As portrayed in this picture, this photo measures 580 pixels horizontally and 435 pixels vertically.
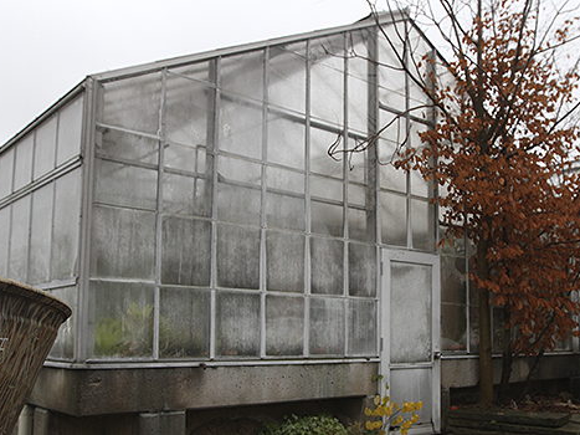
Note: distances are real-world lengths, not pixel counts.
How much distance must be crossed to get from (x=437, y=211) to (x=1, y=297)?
26.2 ft

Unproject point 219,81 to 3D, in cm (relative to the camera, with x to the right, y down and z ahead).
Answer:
(-84, -161, 805)

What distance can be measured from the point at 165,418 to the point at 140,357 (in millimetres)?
685

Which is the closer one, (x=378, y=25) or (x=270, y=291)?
(x=270, y=291)

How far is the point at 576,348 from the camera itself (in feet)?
45.2

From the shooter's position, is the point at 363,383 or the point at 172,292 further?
the point at 363,383

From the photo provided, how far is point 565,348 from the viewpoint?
13497 millimetres

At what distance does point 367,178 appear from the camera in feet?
31.7

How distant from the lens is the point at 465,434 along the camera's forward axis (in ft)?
32.0

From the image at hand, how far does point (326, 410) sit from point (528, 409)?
3.77 meters

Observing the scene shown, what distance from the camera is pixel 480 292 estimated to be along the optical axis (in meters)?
11.0

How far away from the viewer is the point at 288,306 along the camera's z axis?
8.34 meters

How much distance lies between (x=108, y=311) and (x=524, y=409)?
7.10m

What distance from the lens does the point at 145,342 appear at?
7024mm

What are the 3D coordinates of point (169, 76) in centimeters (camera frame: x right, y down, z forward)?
(-134, -158, 762)

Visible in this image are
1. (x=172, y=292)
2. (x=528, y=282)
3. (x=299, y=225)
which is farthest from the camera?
(x=528, y=282)

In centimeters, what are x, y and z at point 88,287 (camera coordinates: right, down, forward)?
(-197, 69, 673)

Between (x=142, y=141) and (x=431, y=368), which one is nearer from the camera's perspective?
(x=142, y=141)

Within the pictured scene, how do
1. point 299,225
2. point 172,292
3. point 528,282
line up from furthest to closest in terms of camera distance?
1. point 528,282
2. point 299,225
3. point 172,292

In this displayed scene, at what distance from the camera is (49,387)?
23.4ft

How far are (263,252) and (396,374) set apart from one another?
2891 mm

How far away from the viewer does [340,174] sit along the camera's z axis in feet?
30.4

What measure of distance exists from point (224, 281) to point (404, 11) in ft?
17.3
